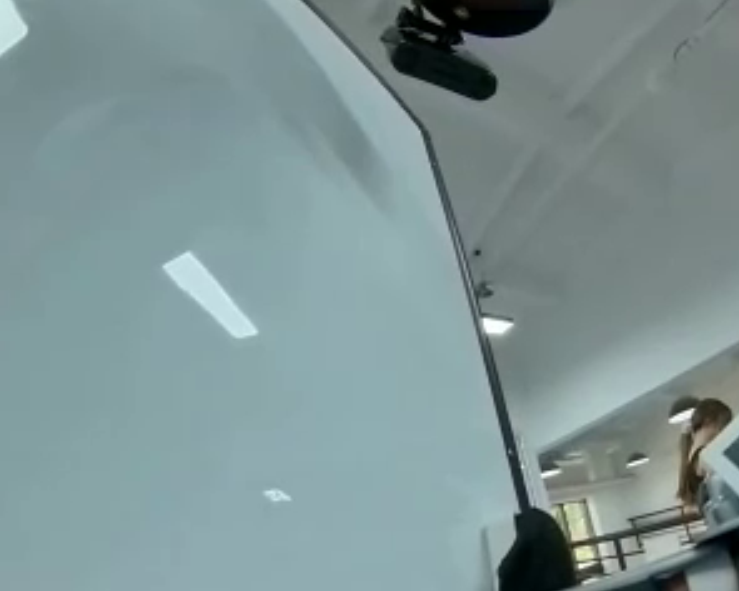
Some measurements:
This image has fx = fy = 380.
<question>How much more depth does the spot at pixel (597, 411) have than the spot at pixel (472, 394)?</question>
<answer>Just about 3.06m.</answer>
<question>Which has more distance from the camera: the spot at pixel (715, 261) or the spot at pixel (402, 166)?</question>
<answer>The spot at pixel (715, 261) is further.</answer>
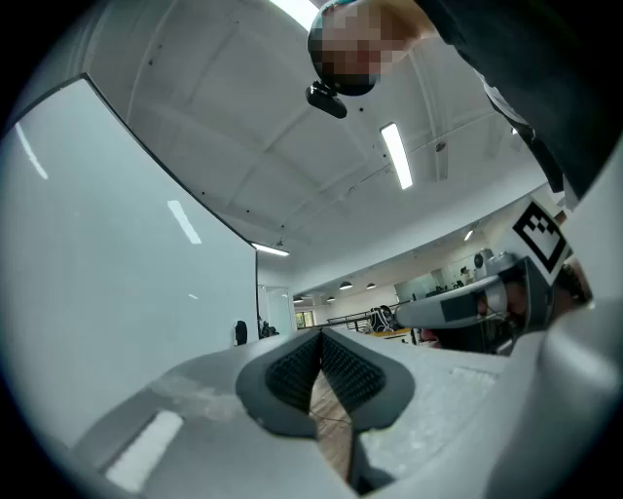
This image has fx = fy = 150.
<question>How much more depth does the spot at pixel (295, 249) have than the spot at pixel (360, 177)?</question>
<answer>Just about 2.06m.</answer>
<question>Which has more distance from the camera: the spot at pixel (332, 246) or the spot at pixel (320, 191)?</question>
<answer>The spot at pixel (332, 246) is further.</answer>
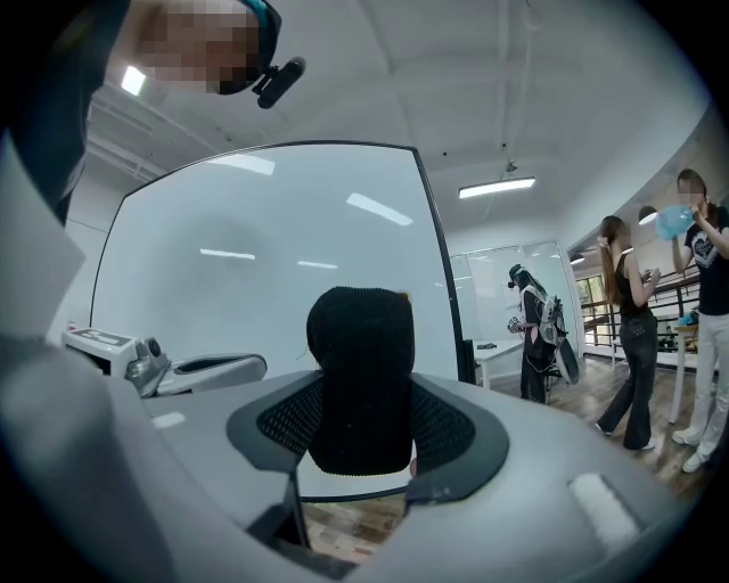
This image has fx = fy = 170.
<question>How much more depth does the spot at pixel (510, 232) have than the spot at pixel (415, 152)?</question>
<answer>Just about 2.52m.</answer>
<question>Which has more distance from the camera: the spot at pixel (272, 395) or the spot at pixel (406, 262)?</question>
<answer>The spot at pixel (406, 262) is further.</answer>
